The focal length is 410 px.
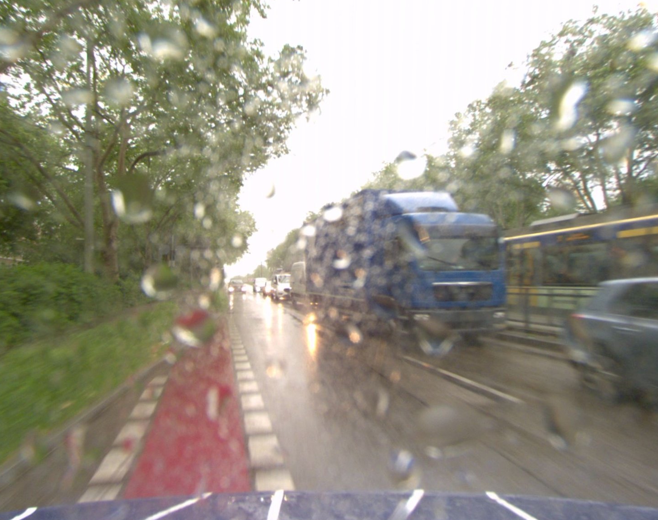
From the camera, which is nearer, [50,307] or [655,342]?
[655,342]

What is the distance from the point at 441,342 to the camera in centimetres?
889

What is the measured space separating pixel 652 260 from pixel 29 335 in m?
15.4

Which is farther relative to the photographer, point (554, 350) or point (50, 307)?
point (50, 307)

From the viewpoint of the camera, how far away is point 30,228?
26.0m

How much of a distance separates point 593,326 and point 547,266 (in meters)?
9.55

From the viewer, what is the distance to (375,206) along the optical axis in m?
11.0

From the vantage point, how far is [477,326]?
29.8ft

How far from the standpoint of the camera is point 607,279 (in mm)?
11980

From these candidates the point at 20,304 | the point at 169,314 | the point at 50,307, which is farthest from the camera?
the point at 169,314

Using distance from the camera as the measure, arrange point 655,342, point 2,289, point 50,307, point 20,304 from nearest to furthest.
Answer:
point 655,342 → point 2,289 → point 20,304 → point 50,307

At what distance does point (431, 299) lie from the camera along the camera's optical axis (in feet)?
29.0

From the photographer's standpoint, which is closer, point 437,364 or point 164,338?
point 437,364

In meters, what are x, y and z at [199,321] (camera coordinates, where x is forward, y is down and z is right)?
(15.95, 2.44, -5.26)

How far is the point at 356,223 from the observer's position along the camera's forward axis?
11.5m

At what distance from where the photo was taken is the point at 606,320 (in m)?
5.35

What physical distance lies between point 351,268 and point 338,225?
1.83m

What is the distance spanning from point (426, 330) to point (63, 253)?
172ft

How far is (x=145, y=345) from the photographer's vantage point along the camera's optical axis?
8.82m

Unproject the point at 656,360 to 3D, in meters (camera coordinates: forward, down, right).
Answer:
(4.62, 1.05, 3.29)

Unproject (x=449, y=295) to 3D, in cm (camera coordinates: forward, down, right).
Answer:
(891, 75, 243)

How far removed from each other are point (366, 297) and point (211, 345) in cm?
419

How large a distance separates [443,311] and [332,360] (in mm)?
2534
